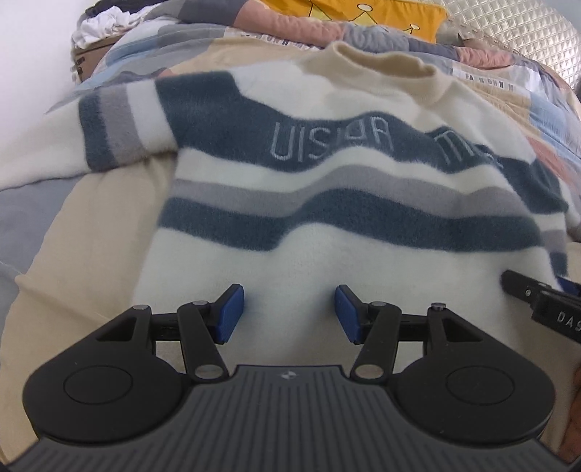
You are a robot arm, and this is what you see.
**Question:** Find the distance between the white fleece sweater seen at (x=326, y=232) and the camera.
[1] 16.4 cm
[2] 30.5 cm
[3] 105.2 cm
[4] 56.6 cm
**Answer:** [1]

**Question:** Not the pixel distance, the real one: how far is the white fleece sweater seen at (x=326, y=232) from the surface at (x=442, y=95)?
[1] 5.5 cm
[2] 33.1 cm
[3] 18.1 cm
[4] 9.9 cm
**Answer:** [2]

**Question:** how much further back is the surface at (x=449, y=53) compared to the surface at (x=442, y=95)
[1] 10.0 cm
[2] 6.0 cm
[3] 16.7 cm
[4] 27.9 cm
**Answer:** [3]

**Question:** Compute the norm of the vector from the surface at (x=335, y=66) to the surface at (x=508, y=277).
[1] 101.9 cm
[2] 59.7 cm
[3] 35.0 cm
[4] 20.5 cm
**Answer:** [3]

